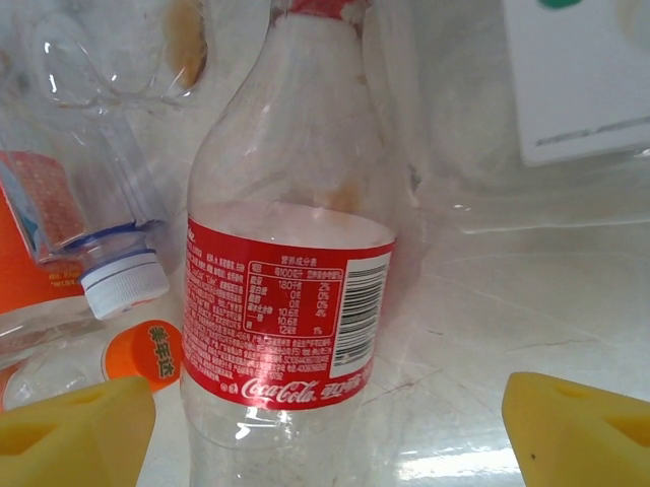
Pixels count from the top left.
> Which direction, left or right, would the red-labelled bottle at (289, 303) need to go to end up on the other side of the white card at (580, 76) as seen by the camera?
right
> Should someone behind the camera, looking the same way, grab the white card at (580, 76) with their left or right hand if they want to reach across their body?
left
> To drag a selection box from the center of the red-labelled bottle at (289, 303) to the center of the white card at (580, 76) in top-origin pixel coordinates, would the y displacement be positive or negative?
negative
